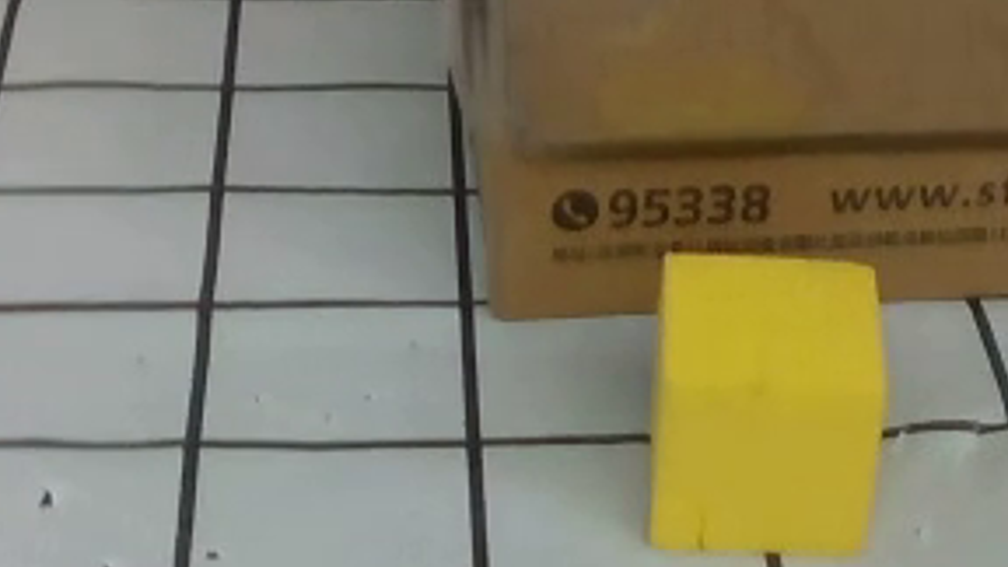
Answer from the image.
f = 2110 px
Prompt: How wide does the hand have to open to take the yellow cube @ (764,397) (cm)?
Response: To grasp the yellow cube @ (764,397), the gripper must open about 3.7 cm.

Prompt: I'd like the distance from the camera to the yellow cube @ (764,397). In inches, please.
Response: The distance from the camera to the yellow cube @ (764,397) is 13.2 in.

